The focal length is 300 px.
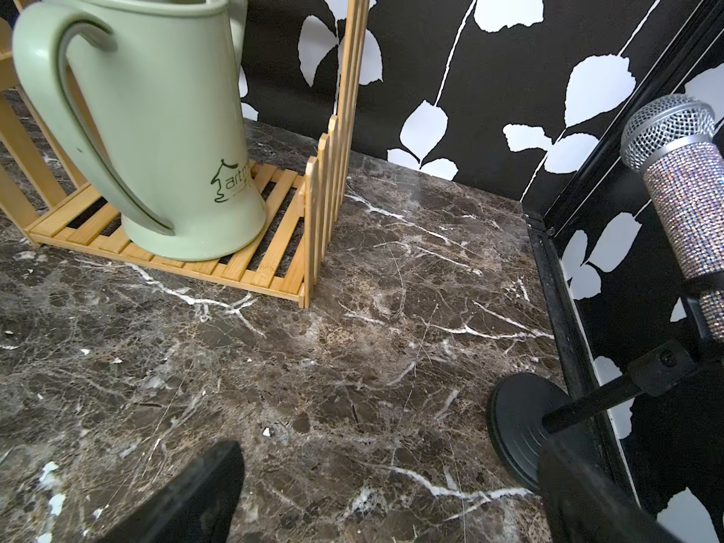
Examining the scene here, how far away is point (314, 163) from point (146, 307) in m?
0.231

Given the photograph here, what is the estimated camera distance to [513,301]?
41.3cm

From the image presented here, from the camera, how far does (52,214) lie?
0.349 m

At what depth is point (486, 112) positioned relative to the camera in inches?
19.84

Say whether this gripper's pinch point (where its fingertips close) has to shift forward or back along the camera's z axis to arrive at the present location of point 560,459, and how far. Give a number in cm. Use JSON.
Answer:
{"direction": "back", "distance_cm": 1.7}

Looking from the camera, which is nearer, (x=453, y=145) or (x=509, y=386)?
(x=509, y=386)

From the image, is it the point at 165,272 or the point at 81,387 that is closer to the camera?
the point at 81,387

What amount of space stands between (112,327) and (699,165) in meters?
0.482

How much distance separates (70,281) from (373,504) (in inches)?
13.98

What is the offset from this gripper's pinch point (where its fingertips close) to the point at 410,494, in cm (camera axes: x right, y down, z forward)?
(3.4, 12.6, 16.1)

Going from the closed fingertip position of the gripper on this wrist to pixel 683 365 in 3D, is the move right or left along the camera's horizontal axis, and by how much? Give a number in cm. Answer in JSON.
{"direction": "right", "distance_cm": 20.2}

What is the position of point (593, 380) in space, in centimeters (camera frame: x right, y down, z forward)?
(32.3, 14.2, 39.6)

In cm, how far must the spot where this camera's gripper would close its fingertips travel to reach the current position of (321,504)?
19.6

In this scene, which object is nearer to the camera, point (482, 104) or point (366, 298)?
point (366, 298)

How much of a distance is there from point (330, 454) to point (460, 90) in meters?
0.516

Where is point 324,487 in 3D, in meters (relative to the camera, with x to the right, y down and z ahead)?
(-0.030, 0.166, 0.250)

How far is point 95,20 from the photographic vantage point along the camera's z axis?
0.195 metres

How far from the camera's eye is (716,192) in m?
0.170

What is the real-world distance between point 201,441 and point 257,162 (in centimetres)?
38.6

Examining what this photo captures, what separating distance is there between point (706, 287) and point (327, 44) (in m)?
0.539

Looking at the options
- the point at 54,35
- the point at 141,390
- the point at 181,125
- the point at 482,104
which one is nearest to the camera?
the point at 54,35

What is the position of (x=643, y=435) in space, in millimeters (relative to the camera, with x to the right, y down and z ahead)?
(339, 183, 334)

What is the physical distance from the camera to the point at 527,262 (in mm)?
470

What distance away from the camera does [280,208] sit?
445 mm

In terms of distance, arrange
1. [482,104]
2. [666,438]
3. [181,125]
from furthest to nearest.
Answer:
[482,104] → [666,438] → [181,125]

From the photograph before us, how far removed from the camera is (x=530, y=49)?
0.436 m

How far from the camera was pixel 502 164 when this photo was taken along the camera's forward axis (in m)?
0.554
